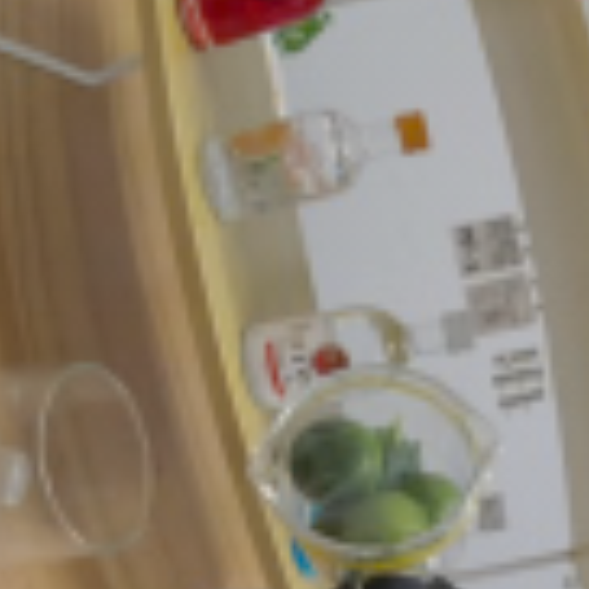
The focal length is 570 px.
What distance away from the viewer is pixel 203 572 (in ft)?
1.522

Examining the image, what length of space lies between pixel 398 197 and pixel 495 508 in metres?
1.844

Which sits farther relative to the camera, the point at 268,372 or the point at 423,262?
the point at 423,262

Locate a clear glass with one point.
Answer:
[3, 462]

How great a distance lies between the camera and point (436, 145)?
76.89 inches

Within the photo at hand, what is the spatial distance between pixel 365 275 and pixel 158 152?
1.854 m

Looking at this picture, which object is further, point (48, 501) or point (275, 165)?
point (275, 165)

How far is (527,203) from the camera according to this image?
0.344 m

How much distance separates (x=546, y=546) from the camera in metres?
1.983

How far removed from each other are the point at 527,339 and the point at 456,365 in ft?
0.920

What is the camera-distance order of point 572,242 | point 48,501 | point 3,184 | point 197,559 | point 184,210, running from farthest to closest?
point 197,559
point 3,184
point 572,242
point 184,210
point 48,501

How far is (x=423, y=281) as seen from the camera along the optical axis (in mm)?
2004

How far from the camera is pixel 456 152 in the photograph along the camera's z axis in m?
1.937

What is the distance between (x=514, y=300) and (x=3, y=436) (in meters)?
1.986

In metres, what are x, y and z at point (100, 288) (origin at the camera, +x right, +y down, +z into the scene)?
(-0.152, -0.006, 0.425)

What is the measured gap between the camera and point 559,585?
6.507 ft

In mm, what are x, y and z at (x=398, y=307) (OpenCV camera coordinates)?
(374, 47, 2034)

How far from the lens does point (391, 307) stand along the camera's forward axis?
80.32 inches
